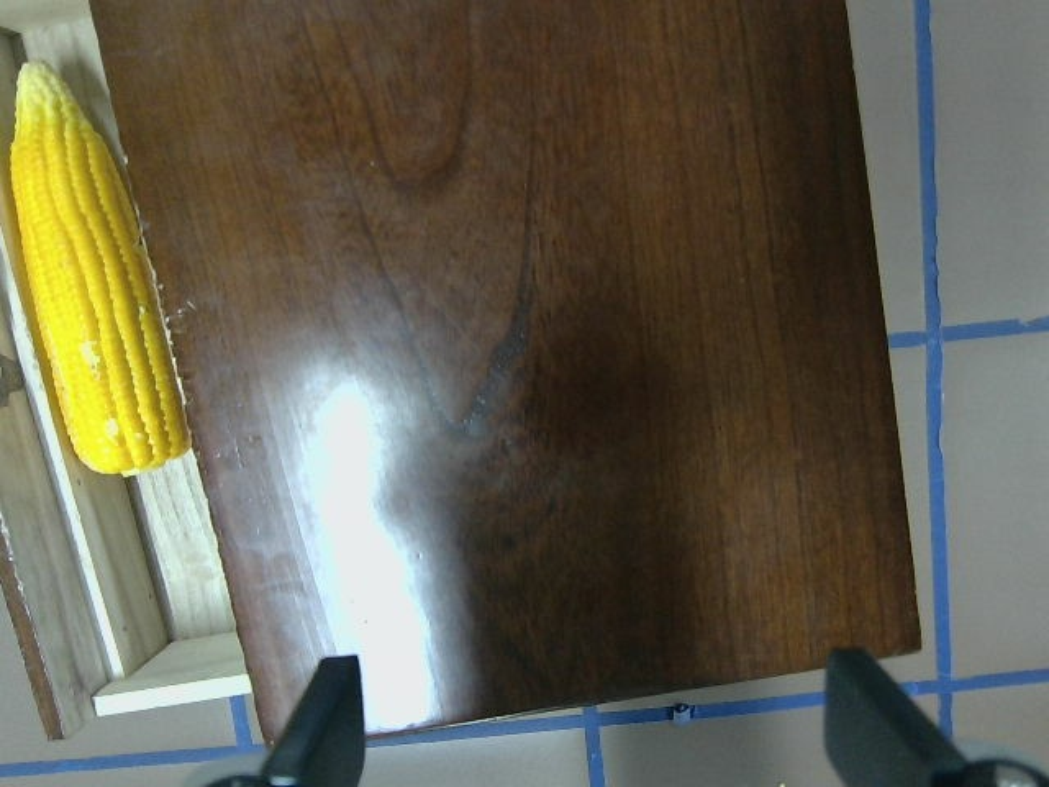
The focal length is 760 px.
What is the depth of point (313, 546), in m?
0.293
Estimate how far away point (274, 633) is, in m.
0.297
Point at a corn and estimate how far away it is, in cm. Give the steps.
Pixel: (89, 277)
Edges: (34, 63), (136, 470)
Size in pixels = √((136 − 34)² + (470 − 63)²) = 420 px
Actual size ≈ 18.3 cm
Depth = focal length × actual size / size in pixels = 760 × 18.3 / 420 = 33.1 cm
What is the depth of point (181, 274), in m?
0.279
